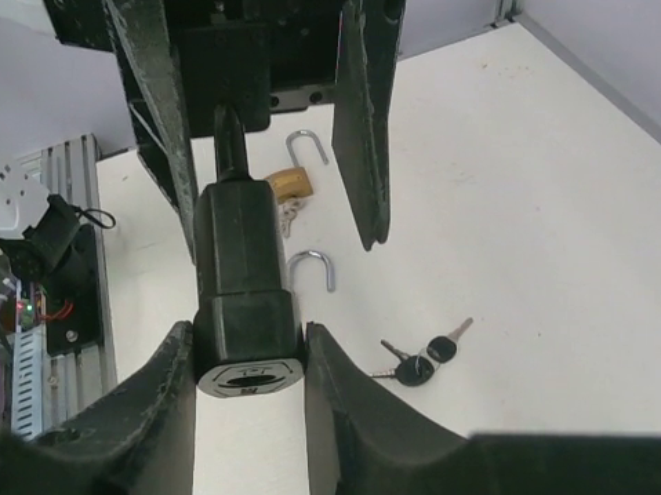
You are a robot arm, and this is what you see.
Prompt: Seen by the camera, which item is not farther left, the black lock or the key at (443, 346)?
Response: the key

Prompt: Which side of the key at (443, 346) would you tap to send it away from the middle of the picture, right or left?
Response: left

